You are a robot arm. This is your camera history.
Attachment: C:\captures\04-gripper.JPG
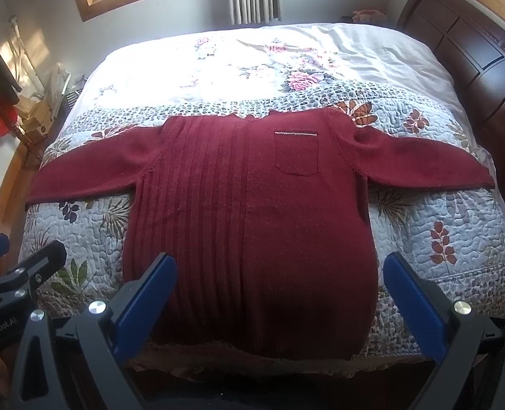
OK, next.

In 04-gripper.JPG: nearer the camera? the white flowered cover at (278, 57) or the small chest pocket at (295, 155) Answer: The small chest pocket.
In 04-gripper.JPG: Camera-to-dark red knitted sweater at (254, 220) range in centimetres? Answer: Roughly 42.5 cm.
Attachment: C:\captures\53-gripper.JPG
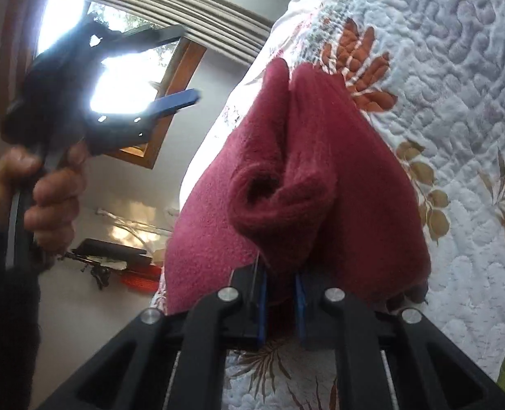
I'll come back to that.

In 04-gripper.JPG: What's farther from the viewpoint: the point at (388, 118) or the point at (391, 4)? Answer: The point at (391, 4).
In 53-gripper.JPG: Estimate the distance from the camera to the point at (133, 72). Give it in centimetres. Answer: Roughly 170.4 cm.
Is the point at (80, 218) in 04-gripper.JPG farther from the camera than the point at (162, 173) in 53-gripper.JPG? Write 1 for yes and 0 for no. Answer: 0
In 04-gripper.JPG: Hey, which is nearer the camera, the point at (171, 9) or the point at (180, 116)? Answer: The point at (180, 116).
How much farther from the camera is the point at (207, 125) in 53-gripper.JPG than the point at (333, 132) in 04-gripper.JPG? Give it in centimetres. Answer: 152.0 cm.
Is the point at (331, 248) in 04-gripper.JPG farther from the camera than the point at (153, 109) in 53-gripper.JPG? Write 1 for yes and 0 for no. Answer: 1
